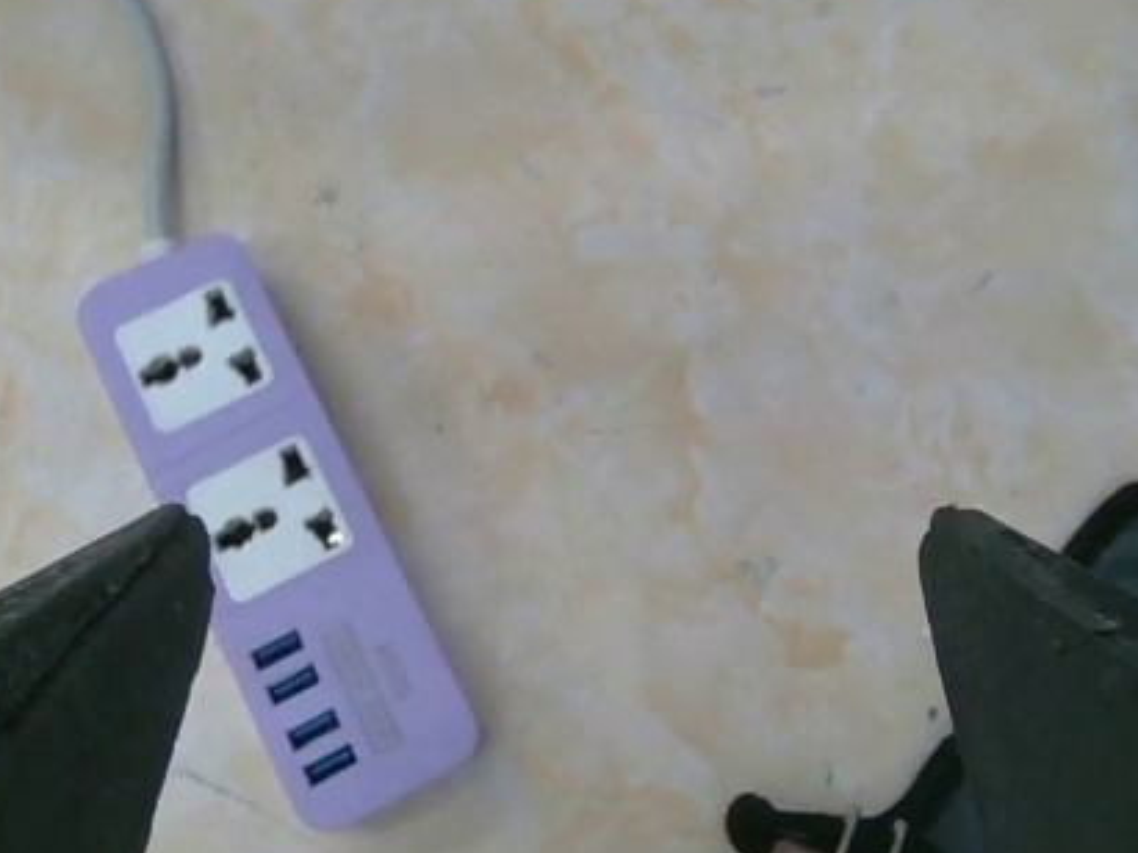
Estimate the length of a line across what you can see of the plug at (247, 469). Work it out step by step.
True size: about 15.7 cm
Opposite edges: (152, 261), (400, 799)
Size in the image = sqrt((400 - 152)^2 + (799 - 261)^2) = 592 px
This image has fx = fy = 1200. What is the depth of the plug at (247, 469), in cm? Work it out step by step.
Distance from the camera = focal length * true size / size in the image = 1200 * 15.7 / 592 = 31.8 cm
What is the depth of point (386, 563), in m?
0.307
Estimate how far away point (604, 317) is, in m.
0.361
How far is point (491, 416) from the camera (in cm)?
35.0
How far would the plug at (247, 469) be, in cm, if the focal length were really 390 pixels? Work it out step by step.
Distance from the camera = focal length * true size / size in the image = 390 * 15.7 / 592 = 10.3 cm
